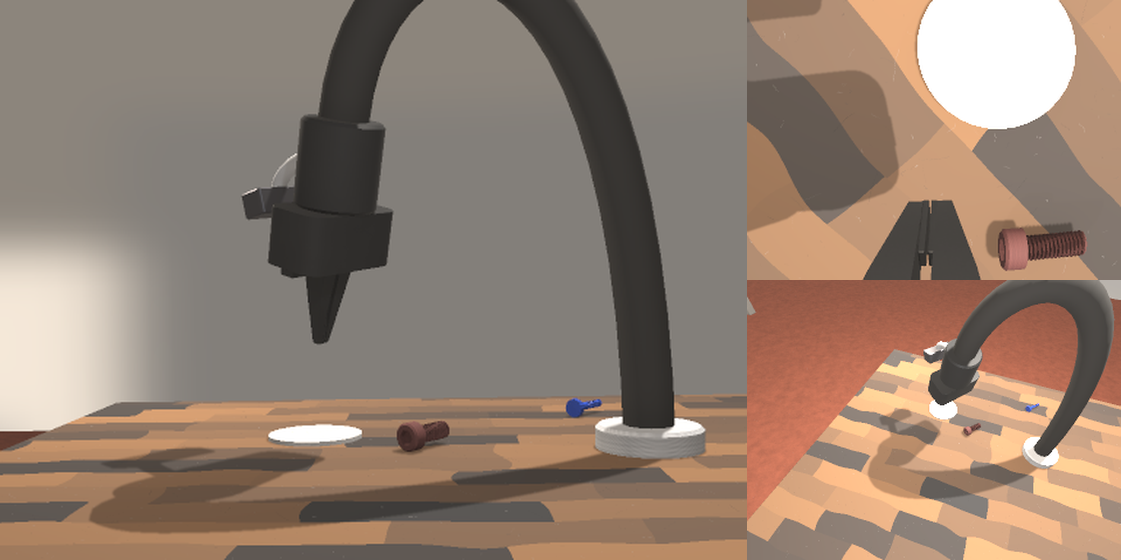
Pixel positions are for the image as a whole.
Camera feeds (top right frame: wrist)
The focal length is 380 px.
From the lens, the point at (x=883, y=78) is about 0.203 m away.
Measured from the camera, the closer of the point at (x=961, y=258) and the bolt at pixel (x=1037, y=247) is the point at (x=961, y=258).
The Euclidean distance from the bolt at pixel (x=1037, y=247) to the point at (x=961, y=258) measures 0.134 m.
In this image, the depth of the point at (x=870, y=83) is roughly 0.203 m.
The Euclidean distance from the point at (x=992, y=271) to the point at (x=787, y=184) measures 0.136 m.
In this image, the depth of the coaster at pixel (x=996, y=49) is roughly 0.198 m.
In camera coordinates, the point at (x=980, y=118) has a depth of 0.205 m.
